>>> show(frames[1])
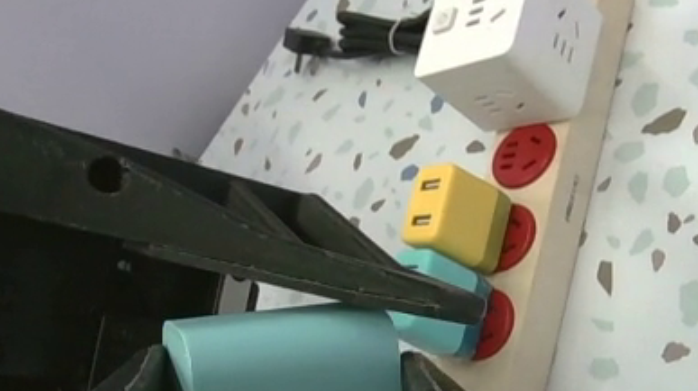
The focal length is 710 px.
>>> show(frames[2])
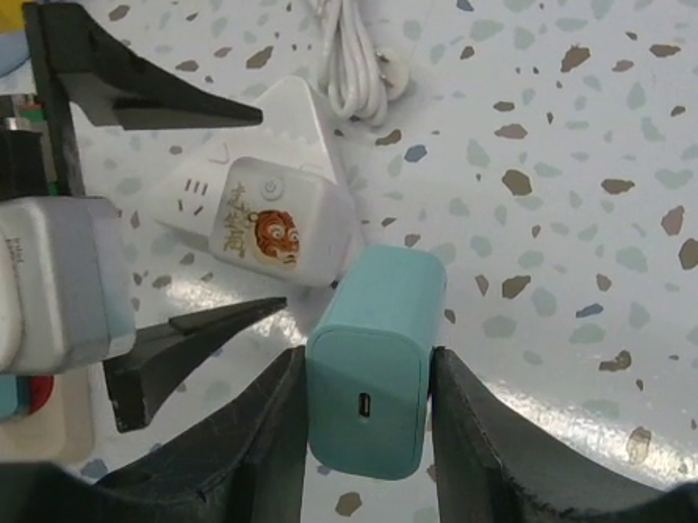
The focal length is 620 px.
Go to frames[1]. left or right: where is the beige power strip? right
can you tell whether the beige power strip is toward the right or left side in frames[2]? left
